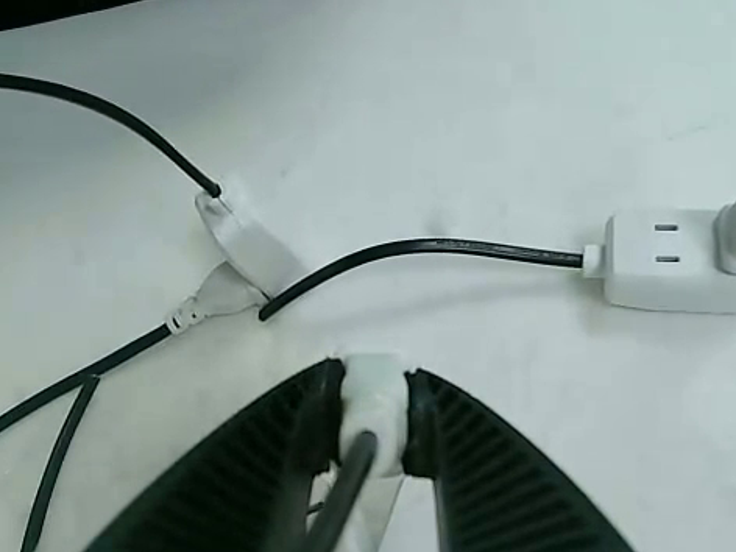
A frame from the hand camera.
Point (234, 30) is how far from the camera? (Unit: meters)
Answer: 0.361
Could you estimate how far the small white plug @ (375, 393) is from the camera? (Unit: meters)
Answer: 0.127
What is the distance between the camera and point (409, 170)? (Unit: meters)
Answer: 0.289
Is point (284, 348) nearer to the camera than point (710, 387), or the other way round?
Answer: point (710, 387)
